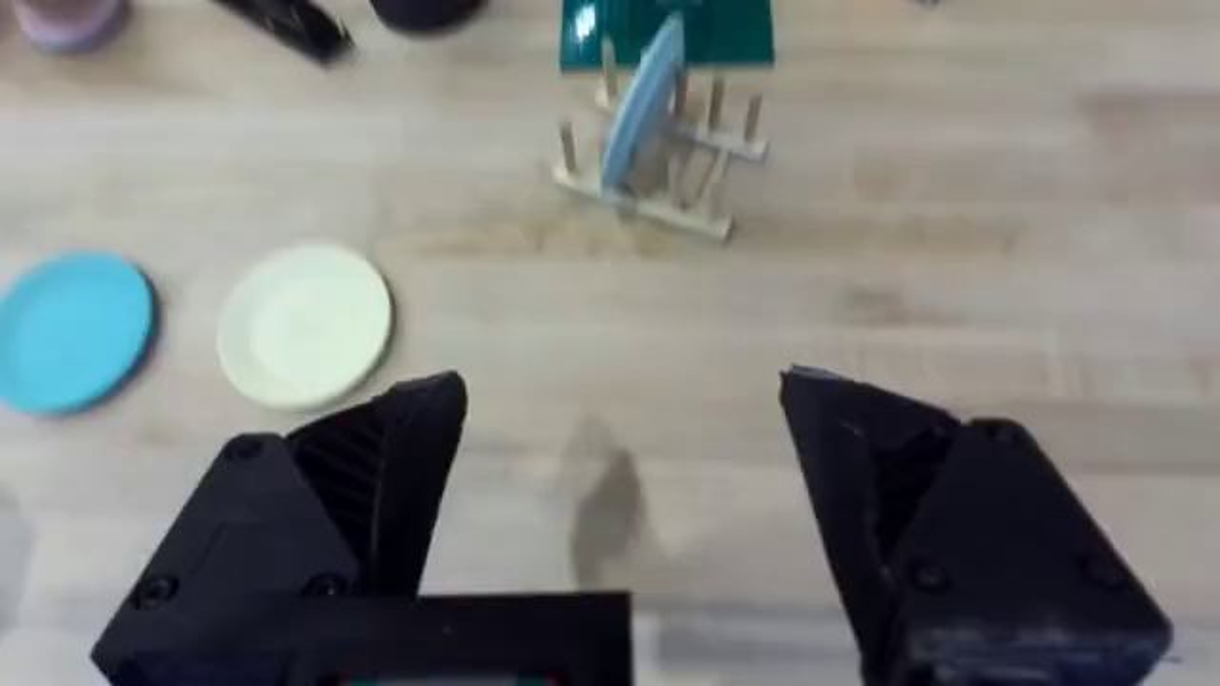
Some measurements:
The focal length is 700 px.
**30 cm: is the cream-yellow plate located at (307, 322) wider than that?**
no

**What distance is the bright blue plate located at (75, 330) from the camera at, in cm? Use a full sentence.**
From the lens, the bright blue plate located at (75, 330) is about 46.7 cm away.

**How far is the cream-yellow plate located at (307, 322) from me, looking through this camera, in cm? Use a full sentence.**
The camera is separated from the cream-yellow plate located at (307, 322) by 46.1 cm.

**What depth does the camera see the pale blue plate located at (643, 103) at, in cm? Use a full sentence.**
The pale blue plate located at (643, 103) lies at roughly 38.7 cm from the camera.

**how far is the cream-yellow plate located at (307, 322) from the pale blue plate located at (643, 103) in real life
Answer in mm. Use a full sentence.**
The vector from the pale blue plate located at (643, 103) to the cream-yellow plate located at (307, 322) has a length of 261 mm.

